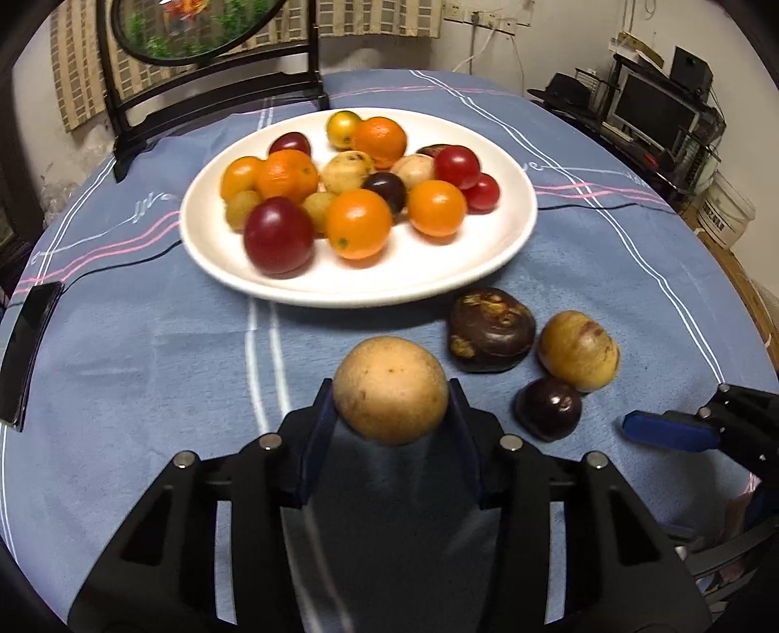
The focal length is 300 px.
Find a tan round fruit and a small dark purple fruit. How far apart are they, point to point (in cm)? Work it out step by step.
Tan round fruit: at (390, 390), depth ≈ 10.0 cm
Small dark purple fruit: at (549, 407), depth ≈ 10.8 cm
Gap in the image plane ≈ 6.8 cm
Depth gap = 10.8 - 10.0 = 0.8 cm
Straight-line distance = √(gap in the image plane² + depth gap²) = √(6.8² + 0.8²) = 6.8 cm
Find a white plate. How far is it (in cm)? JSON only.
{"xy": [507, 252], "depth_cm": 14.1}
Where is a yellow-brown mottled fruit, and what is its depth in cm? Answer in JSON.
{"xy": [578, 350], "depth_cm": 11.0}
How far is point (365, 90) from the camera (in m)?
0.405
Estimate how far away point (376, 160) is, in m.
0.217
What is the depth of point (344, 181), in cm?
17.8
